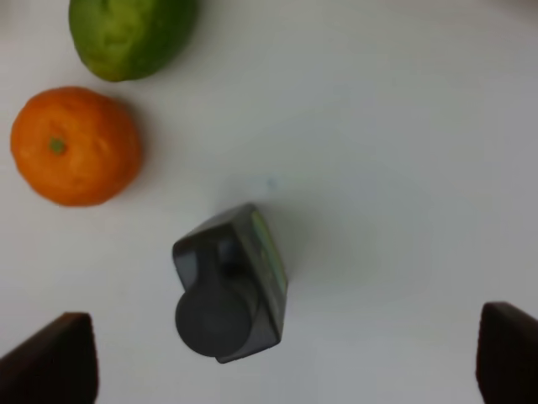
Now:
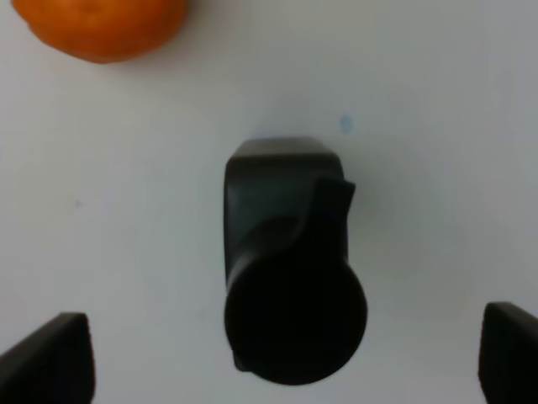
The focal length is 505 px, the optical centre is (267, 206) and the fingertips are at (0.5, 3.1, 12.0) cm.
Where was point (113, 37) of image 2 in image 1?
[96, 190]
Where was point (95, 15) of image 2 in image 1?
[81, 184]
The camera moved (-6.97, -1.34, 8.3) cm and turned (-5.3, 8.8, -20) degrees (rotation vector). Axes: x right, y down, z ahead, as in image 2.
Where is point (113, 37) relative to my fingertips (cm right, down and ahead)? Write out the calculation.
Same point in image 1: (96, 190)
Lens distortion: small
With the camera's turn undone = (96, 190) rotated by (5.3, -8.8, 20) degrees = (29, 65)
Parallax in x = 29 - 113 = -84 px
Pixels from centre = 29 - 267 = -238 px
Depth = (focal length × move right - pixels from centre × move ahead) / parallax = (505 × (-6.97) - (-238) × 8.3) / (-84) = (-3519.85 - (-1975.4)) / (-84) = -1544.45 / (-84) = 18.4 cm
Right of the camera = (x - centre x) × depth / focal length = (113 - 267) × 18.4 / 505 = -5.6 cm
Down from the camera = (y - centre y) × depth / focal length = (37 - 206) × 18.4 / 505 = -6.2 cm
From the fingertips = (right, down, depth) - fingertips = (-5.6, -6.2, 18.4) - (0.5, 3.1, 12.0) = (-6.1, -9.3, 6.4) cm
Between the fingers? no
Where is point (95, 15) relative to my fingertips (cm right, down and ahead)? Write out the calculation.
Same point in image 1: (81, 184)
Lens distortion: small
With the camera's turn undone = (81, 184) rotated by (5.3, -8.8, 20) degrees = (14, 52)
Parallax in x = 14 - 95 = -81 px
Pixels from centre = 14 - 267 = -253 px
Depth = (focal length × move right - pixels from centre × move ahead) / parallax = (505 × (-6.97) - (-253) × 8.3) / (-81) = (-3519.85 - (-2099.9)) / (-81) = -1419.95 / (-81) = 17.5 cm
Right of the camera = (x - centre x) × depth / focal length = (95 - 267) × 17.5 / 505 = -6.0 cm
Down from the camera = (y - centre y) × depth / focal length = (15 - 206) × 17.5 / 505 = -6.6 cm
From the fingertips = (right, down, depth) - fingertips = (-6.0, -6.6, 17.5) - (0.5, 3.1, 12.0) = (-6.5, -9.7, 5.5) cm
Between the fingers? no
